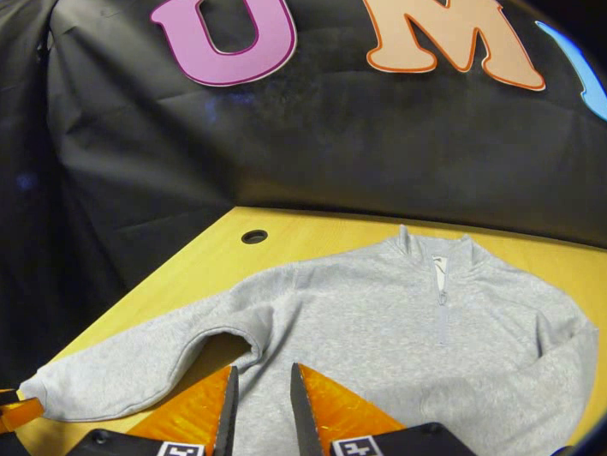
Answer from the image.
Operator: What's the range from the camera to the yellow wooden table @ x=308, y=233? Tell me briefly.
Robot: It's 0.533 metres away.
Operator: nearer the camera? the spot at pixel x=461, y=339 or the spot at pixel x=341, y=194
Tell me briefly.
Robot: The spot at pixel x=461, y=339 is closer.
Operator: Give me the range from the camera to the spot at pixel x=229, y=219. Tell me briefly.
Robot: I'd estimate 0.625 metres.
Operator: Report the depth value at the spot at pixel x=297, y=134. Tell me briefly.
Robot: It's roughly 0.505 metres from the lens.
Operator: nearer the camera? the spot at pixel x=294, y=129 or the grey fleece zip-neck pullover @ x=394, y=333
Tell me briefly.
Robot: Going with the grey fleece zip-neck pullover @ x=394, y=333.
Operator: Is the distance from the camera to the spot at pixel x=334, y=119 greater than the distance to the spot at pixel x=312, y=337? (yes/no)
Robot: yes
